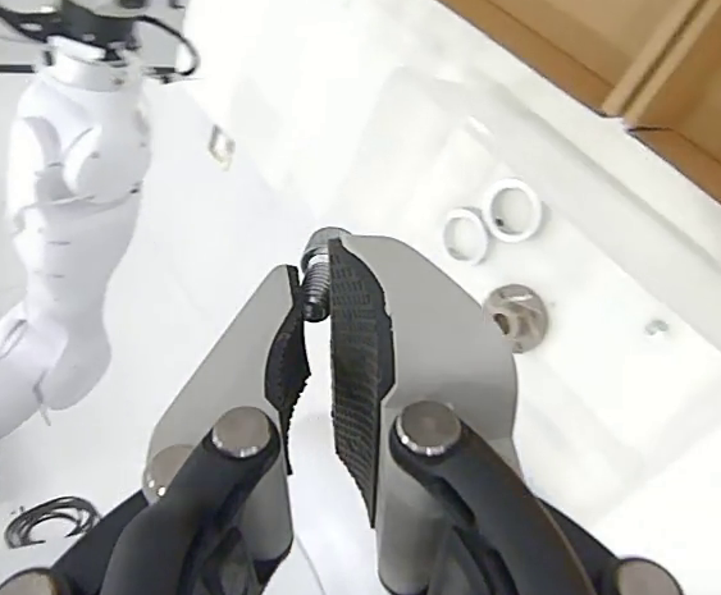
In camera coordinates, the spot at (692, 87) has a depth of 0.349 m.
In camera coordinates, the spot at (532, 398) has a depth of 0.508 m.
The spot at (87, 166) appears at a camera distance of 0.489 m.
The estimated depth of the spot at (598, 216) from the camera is 0.431 m.
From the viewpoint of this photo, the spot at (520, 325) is 0.473 m away.
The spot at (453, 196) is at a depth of 0.519 m.
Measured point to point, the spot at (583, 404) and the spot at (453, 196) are 0.199 m apart.
